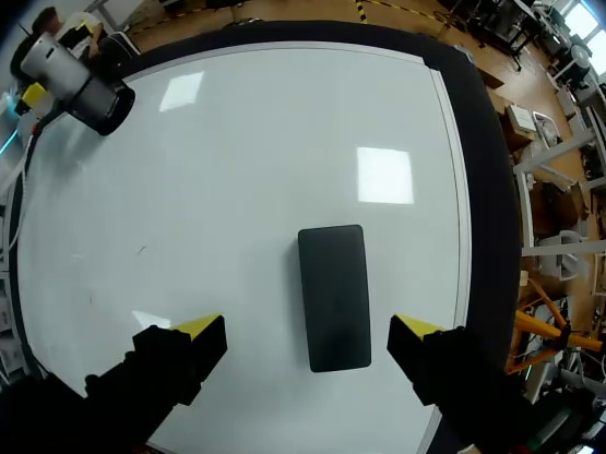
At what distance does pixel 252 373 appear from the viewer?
18.3cm

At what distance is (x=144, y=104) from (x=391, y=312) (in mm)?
385

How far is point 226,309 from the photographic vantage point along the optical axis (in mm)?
191

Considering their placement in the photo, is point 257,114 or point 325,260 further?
point 257,114

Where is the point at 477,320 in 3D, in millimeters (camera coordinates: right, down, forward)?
(192, 100, 183)

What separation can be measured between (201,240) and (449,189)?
9.83 inches

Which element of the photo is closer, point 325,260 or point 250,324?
point 325,260

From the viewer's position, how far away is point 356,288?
5.94 inches

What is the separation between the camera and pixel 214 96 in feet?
0.718

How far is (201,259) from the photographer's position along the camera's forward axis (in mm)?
197

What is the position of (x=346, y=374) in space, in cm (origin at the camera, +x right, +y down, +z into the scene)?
(4.1, 13.8, 18.1)

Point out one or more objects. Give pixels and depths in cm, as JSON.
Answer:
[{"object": "eraser", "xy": [334, 295], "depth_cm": 15.1}]

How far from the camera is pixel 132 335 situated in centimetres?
18.9

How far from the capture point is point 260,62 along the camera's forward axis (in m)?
0.224

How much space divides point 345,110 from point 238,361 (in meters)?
0.269

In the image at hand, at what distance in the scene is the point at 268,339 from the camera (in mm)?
187

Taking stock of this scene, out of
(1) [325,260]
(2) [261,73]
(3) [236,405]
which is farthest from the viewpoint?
(2) [261,73]

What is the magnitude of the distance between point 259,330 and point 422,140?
247mm
